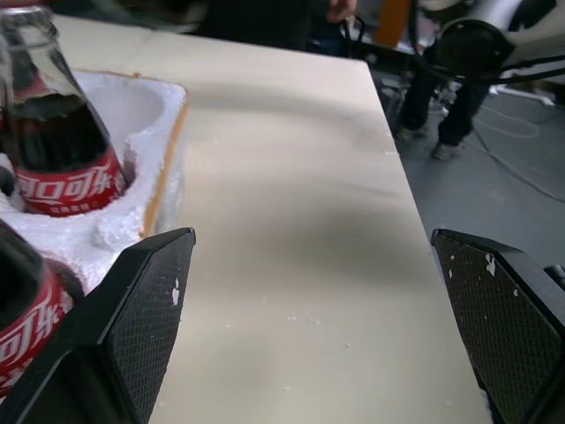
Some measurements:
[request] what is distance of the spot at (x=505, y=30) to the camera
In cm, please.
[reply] 28.4 cm
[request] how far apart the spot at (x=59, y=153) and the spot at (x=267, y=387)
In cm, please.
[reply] 17.5 cm
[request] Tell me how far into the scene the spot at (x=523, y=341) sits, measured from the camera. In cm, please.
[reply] 6.5 cm
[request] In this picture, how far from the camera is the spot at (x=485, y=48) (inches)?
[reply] 11.4 in
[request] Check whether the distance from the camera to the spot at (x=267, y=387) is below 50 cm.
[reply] Yes
